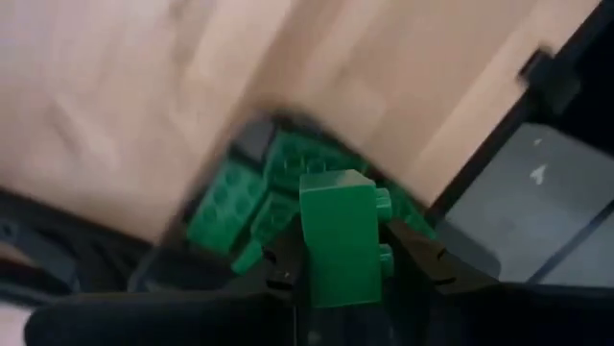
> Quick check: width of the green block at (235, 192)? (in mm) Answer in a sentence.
The breadth of the green block at (235, 192) is about 31 mm.
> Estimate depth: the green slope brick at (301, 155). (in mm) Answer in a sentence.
The picture puts the green slope brick at (301, 155) at a depth of 201 mm.
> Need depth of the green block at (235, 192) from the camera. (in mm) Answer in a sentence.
The distance from the camera to the green block at (235, 192) is 201 mm.
